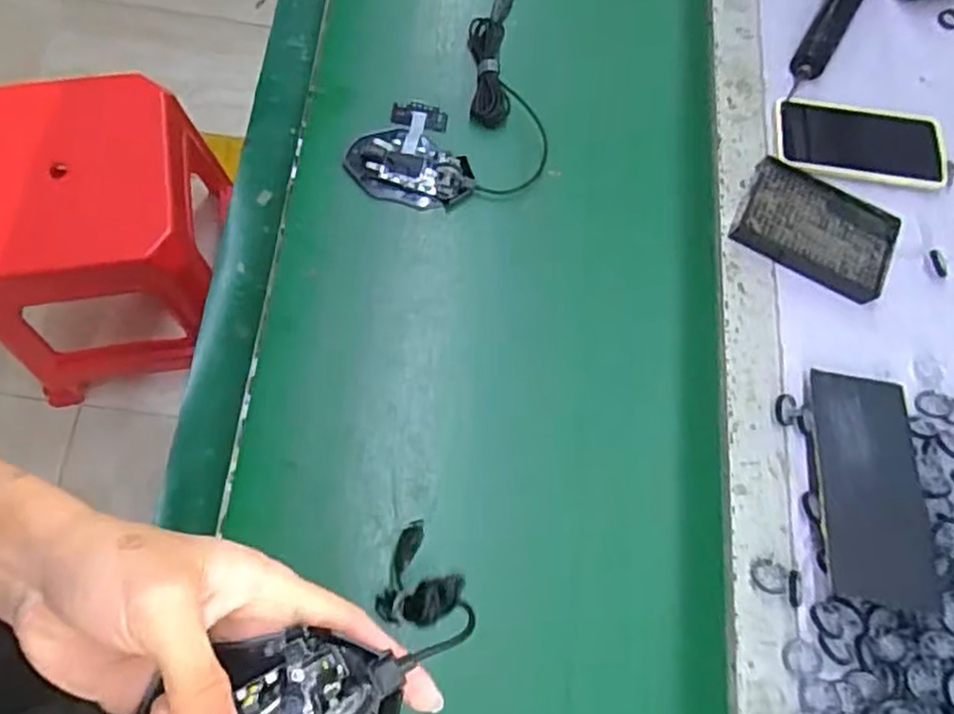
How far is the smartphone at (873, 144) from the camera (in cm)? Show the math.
Edges: (774, 131), (946, 156)
Real size across the line of sight ≈ 17.2 cm
Size in the image = √((946 - 774)² + (156 - 131)²) = 174 px
Focal length ≈ 720 px
Distance = focal length · real size / size in the image = 720 · 17.2 / 174 = 71.2 cm
